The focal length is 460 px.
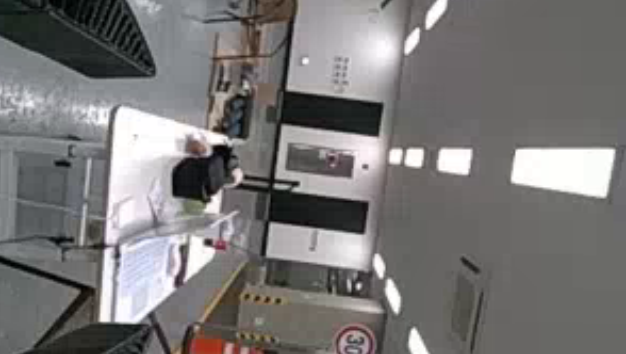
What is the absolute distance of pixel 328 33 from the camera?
9.548 metres

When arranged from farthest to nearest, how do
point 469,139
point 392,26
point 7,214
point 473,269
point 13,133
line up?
point 392,26 → point 469,139 → point 473,269 → point 13,133 → point 7,214

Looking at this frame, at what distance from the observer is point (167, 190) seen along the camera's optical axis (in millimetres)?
1462

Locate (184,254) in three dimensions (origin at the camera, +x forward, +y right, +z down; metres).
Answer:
(1.714, -0.480, 0.292)

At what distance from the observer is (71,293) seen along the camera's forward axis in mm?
2392

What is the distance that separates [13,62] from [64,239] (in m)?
0.980

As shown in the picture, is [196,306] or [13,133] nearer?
[13,133]

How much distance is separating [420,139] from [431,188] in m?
1.246

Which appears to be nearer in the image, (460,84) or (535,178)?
(535,178)

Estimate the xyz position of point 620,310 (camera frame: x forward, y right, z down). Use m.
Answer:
(2.192, 1.513, 0.655)

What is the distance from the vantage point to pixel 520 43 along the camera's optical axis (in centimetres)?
386.9

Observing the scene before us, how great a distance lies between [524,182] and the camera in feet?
11.171

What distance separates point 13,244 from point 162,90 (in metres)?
2.370

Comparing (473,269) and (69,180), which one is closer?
(69,180)

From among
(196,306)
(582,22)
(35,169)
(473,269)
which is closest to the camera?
(35,169)

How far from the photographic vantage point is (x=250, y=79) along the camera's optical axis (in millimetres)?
5851

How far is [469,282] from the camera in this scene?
4.203m

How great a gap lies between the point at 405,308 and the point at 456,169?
7.870ft

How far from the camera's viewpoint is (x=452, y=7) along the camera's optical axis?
618.8cm

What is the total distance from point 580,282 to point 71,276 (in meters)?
2.809

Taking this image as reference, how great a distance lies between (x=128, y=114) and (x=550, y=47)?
3.176 meters

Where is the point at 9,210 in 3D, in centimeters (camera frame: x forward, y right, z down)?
(119.3, -78.5, 8.6)

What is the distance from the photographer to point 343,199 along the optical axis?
965.1 centimetres
